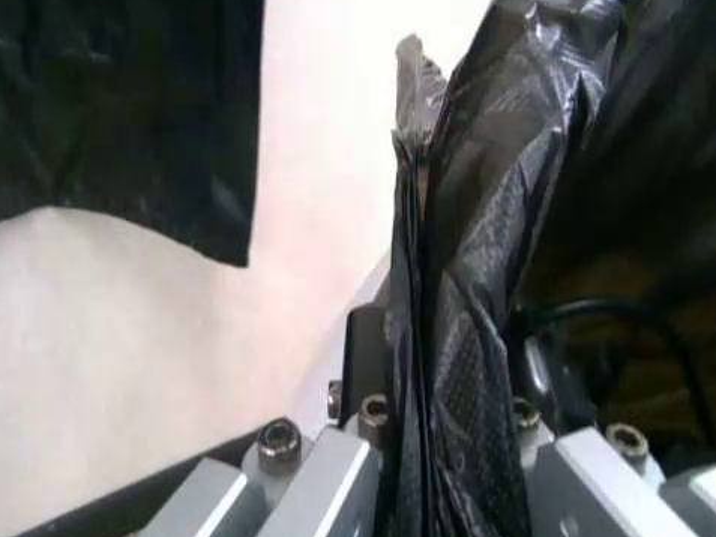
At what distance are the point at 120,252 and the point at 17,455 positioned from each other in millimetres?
170

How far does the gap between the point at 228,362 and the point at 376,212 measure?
21.5 cm

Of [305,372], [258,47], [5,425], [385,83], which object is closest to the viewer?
[258,47]

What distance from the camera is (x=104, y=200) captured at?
380 mm

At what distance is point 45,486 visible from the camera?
0.466 m

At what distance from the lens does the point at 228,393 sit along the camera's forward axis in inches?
22.14

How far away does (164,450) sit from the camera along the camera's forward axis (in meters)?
0.539

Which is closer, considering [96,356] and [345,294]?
[96,356]

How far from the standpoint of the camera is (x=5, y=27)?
1.035 ft

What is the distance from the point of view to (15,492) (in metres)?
0.449

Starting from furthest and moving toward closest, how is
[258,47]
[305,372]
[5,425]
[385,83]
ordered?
[305,372], [385,83], [5,425], [258,47]

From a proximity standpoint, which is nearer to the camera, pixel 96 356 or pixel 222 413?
pixel 96 356

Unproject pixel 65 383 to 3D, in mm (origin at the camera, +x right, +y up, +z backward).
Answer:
(-262, -78, -438)

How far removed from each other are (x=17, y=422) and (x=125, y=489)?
135 millimetres

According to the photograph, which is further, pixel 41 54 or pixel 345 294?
pixel 345 294

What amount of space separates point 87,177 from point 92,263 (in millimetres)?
65

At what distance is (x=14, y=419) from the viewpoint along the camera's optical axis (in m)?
0.421

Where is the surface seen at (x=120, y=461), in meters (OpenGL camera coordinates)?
(-0.249, -0.152, -0.508)

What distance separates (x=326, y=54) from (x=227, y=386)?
29.5 cm

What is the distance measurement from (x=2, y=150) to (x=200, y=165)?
0.128m

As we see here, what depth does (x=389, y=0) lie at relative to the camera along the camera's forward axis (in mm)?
478

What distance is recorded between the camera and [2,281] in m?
0.375

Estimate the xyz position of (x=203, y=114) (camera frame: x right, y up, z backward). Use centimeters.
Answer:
(-10.6, 7.9, -34.1)
